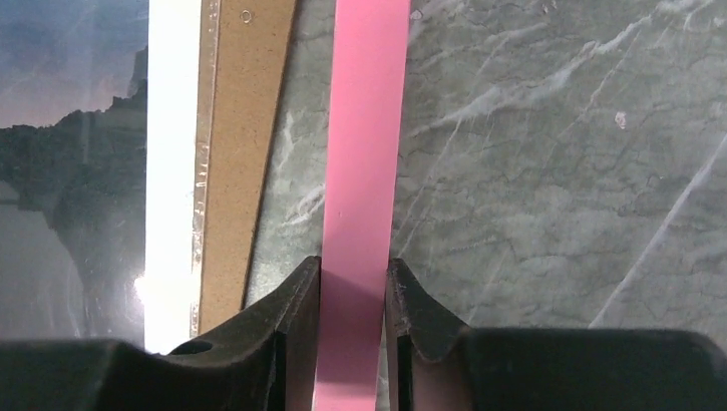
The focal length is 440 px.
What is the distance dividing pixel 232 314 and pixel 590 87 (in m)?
0.144

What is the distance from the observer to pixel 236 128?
5.60 inches

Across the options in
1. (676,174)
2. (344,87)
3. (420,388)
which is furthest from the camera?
(676,174)

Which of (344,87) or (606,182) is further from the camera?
(606,182)

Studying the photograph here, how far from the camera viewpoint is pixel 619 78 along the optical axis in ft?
0.450

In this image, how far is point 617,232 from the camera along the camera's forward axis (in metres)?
0.147

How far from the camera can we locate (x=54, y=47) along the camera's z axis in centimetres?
13.7

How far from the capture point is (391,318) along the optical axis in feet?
0.386

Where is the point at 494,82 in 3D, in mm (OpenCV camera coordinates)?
(42, -39, 139)

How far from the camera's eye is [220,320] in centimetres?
15.8

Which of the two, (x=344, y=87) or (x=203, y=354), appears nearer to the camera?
(x=203, y=354)

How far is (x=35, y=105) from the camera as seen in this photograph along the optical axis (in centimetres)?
14.1

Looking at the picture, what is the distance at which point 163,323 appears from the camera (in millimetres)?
157

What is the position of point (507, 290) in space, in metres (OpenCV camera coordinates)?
(0.051, 0.030, 0.153)

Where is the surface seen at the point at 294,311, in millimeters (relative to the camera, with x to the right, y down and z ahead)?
(-15, 23, 96)

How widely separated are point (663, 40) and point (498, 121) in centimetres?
5.6

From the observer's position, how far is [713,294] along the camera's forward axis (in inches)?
5.94

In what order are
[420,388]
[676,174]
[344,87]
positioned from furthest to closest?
[676,174]
[344,87]
[420,388]

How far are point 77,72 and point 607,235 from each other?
0.183m

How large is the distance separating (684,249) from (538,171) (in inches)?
2.35

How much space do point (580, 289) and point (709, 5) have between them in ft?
0.323

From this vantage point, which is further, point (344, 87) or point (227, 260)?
point (227, 260)

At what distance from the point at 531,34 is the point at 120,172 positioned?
0.141 meters
